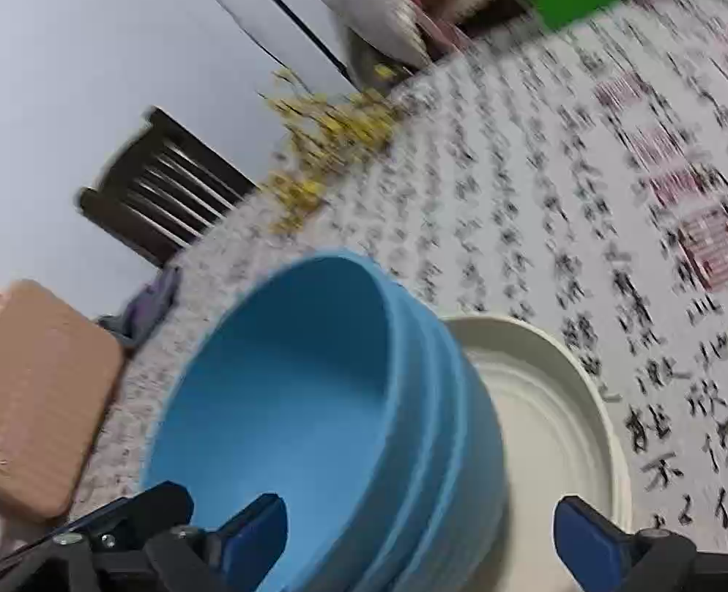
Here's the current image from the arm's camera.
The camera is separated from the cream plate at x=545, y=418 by 24.7 cm.
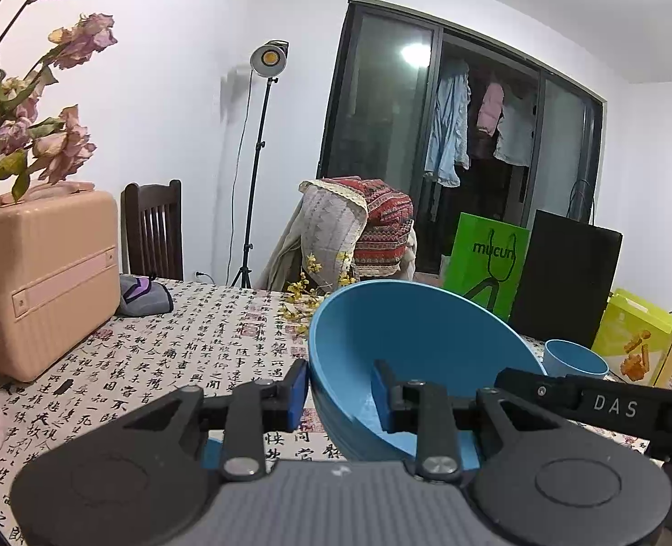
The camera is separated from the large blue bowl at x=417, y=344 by 23.7 cm.
